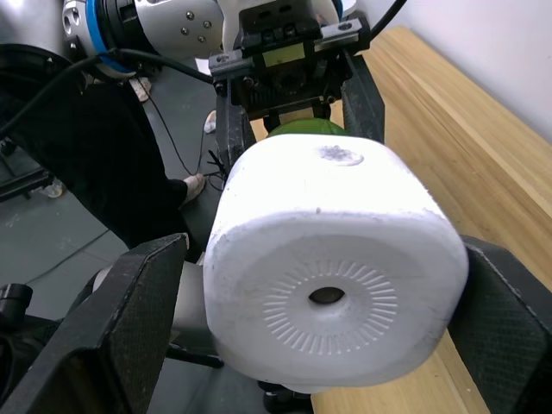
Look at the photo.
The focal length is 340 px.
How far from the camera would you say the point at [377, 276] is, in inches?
Depth: 2.9 in.

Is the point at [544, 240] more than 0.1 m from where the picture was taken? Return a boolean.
true

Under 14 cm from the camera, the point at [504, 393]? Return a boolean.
true

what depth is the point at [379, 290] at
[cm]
Depth: 7.6 cm.

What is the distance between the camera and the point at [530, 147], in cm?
Maybe 33.7 cm.

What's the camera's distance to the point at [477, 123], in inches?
Looks like 14.8 in.

